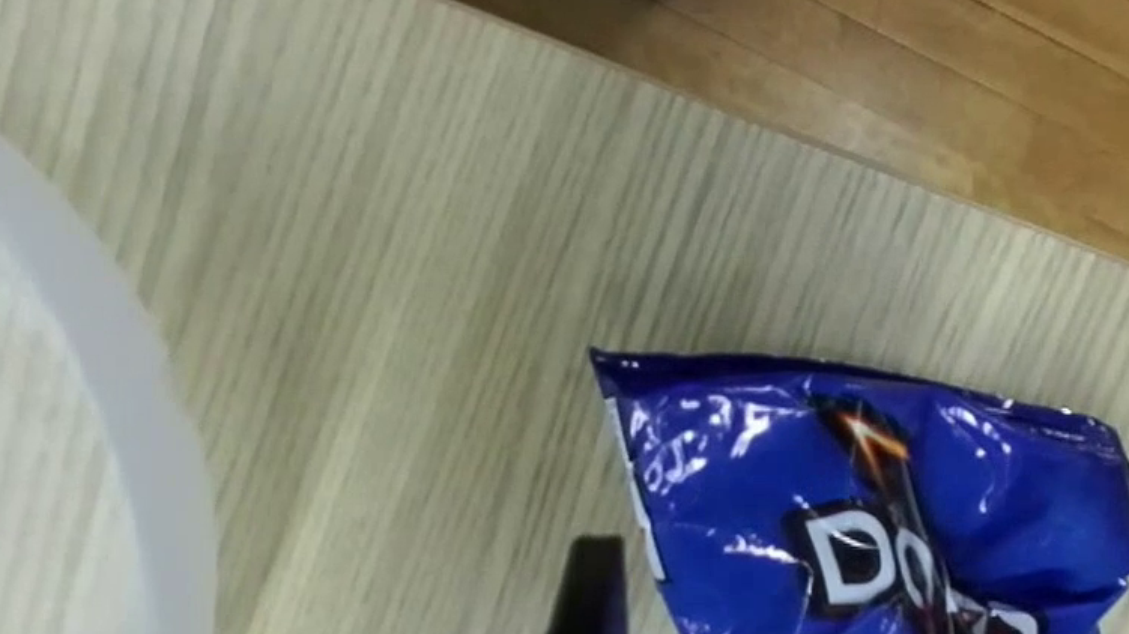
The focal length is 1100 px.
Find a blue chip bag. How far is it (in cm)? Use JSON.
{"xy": [889, 517], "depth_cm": 21.0}
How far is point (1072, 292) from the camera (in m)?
0.25
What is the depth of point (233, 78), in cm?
23.3
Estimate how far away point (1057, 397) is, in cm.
25.4
